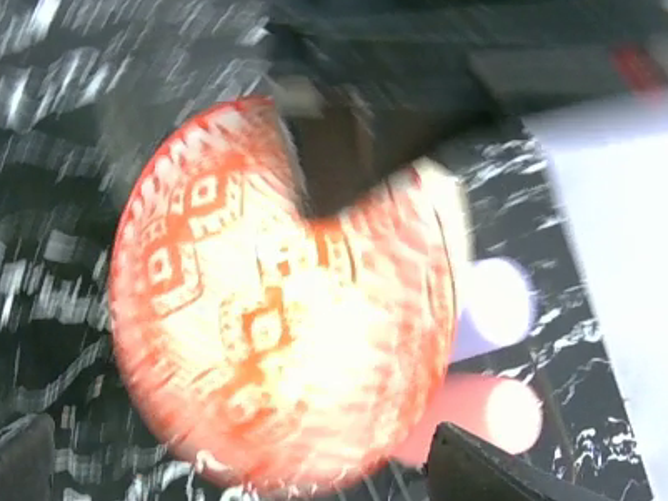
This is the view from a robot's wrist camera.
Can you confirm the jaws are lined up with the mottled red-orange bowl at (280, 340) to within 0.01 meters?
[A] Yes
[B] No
B
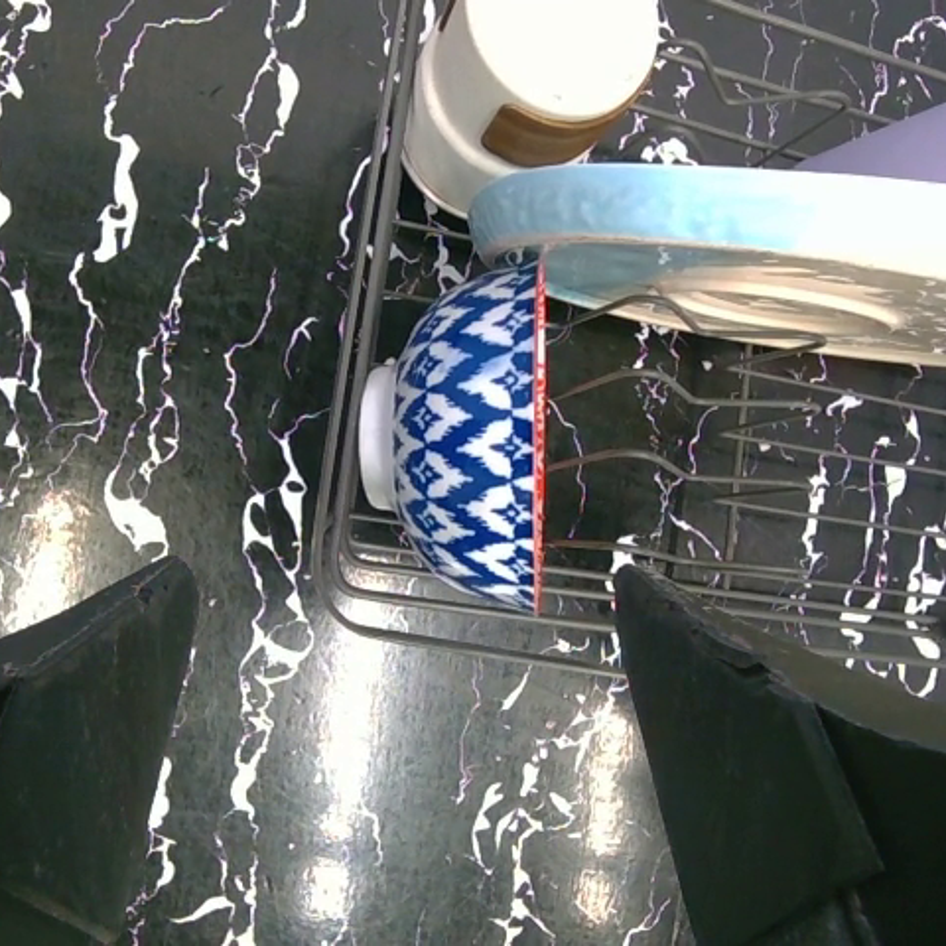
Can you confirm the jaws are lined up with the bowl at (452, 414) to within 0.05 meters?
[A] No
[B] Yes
B
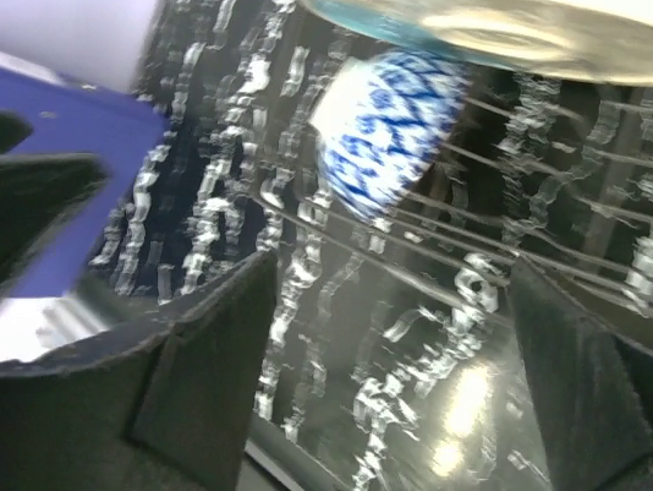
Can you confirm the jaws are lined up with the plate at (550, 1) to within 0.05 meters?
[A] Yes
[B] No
B
